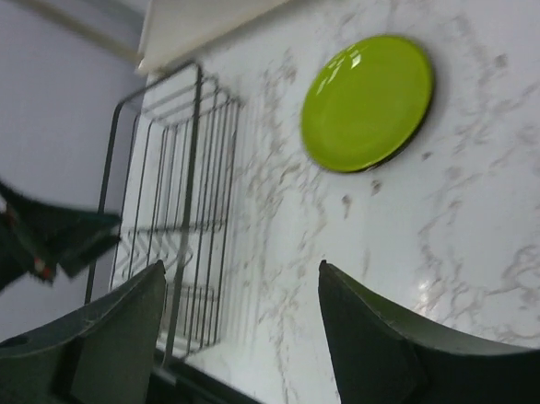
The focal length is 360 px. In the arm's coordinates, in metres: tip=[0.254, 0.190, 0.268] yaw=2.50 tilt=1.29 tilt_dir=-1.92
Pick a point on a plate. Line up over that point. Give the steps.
Plate: pixel (368, 100)
Spot straight below the gripper: (445, 302)
Gap right in the picture ≈ -0.038 m
Gap up in the picture ≈ 0.220 m
Picture right, in the arm's axes = (cos(yaw), sin(yaw)) = (cos(2.50), sin(2.50)) = (-0.801, 0.598)
Picture up, in the arm's axes = (-sin(yaw), cos(yaw)) = (-0.598, -0.801)
Move = gap right × picture right + gap up × picture up = -0.038 × (-0.801, 0.598) + 0.220 × (-0.598, -0.801) = (-0.101, -0.199) m
New position = tip + move = (0.254, 0.190) + (-0.101, -0.199) = (0.153, -0.009) m
Length of the move = √((-0.101)² + (-0.199)²) = 0.223 m
Already lined up (within 0.02 m)? 0.223 ≥ 0.02, so no
